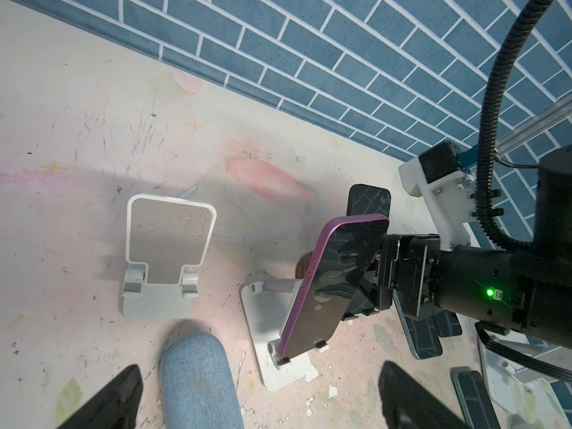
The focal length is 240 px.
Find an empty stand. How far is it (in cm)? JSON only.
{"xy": [168, 252], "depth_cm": 21.4}
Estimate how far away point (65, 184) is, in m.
0.27
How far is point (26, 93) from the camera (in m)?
0.29
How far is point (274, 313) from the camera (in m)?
0.30
